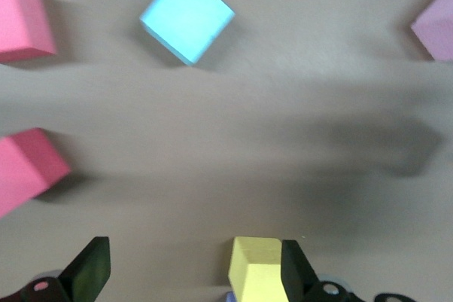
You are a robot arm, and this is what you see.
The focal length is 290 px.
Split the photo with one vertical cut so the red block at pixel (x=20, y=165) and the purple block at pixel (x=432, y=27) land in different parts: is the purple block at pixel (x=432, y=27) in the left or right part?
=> Right
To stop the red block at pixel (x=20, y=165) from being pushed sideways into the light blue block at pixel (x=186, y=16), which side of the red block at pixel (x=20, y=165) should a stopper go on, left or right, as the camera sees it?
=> Right
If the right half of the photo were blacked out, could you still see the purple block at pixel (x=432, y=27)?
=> No
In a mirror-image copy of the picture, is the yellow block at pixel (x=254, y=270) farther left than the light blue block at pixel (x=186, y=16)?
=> Yes
